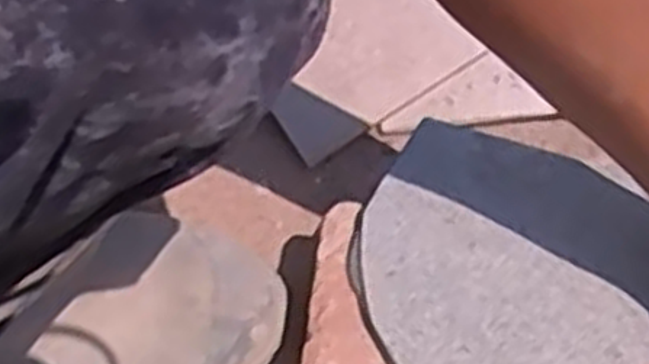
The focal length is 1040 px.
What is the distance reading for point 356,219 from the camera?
53.1 centimetres

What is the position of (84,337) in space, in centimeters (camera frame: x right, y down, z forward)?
(-12.6, 8.2, 55.9)

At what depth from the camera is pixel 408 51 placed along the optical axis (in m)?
0.671

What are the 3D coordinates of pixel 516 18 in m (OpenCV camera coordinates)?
(0.064, -0.054, 0.340)

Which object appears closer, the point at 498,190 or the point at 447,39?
the point at 498,190

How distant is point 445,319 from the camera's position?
489 millimetres

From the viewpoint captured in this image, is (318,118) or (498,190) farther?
(318,118)

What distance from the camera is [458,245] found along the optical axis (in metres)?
0.506

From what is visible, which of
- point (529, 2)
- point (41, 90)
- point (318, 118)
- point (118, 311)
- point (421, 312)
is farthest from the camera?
point (318, 118)

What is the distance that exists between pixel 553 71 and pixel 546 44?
2.0 cm

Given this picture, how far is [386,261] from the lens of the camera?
1.663ft

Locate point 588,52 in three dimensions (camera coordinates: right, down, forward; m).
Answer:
(0.089, -0.043, 0.342)

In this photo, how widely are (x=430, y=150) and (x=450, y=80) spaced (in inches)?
5.83

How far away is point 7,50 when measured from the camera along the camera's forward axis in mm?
212

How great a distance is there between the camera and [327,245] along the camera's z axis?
0.533 m

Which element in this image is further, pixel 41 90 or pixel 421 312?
pixel 421 312

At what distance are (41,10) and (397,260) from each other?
32.1 centimetres

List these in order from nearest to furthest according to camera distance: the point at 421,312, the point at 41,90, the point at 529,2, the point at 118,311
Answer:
the point at 41,90, the point at 529,2, the point at 421,312, the point at 118,311

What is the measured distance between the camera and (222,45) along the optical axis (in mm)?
235

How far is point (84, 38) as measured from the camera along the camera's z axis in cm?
21.2

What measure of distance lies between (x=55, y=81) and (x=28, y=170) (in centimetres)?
2.9

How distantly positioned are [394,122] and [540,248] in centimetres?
18.8

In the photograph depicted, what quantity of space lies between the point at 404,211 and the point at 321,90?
0.540ft
